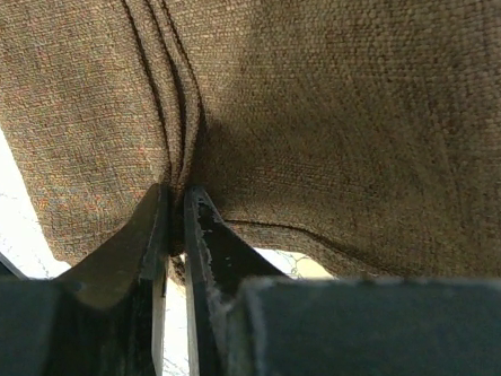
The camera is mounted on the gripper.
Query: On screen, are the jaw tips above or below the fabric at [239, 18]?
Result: below
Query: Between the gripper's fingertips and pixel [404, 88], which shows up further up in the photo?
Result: pixel [404, 88]
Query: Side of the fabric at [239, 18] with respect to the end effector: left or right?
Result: right
